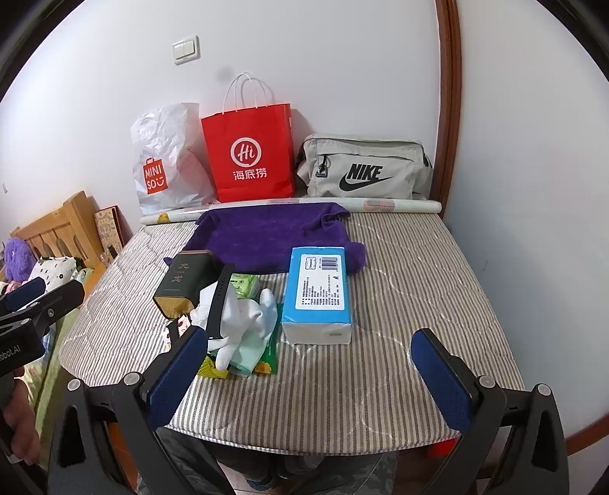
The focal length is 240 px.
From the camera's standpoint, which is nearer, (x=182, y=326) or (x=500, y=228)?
(x=182, y=326)

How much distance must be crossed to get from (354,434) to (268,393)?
0.401ft

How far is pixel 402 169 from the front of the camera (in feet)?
1.911

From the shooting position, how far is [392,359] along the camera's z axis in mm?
295

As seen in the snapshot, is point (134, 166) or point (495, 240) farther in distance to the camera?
point (134, 166)

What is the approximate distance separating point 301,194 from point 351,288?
1.281 ft

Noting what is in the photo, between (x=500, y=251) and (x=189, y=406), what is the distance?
2.378 ft

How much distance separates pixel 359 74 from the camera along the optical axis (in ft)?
1.841

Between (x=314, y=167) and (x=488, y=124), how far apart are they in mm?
511

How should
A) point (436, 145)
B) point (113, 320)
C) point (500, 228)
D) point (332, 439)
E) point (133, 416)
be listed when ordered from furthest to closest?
point (436, 145) > point (500, 228) > point (113, 320) > point (332, 439) > point (133, 416)

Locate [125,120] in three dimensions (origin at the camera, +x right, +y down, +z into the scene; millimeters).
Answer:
(-648, -471, 598)

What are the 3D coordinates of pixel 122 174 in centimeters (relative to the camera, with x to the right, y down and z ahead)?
(-72.6, -30.0, 72.0)

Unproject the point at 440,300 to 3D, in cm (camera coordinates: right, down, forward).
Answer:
(24.3, 9.2, 37.3)

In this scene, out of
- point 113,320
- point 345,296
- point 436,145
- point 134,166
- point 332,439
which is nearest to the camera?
point 332,439

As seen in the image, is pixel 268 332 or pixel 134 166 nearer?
pixel 268 332

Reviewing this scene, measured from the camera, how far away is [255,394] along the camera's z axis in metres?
0.267

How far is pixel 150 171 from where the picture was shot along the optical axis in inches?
22.19

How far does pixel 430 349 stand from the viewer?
8.3 cm

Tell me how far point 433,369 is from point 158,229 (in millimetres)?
744

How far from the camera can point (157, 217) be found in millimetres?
628

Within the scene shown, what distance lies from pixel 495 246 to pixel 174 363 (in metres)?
0.686

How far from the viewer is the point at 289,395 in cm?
26.6

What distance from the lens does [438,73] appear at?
0.523 metres
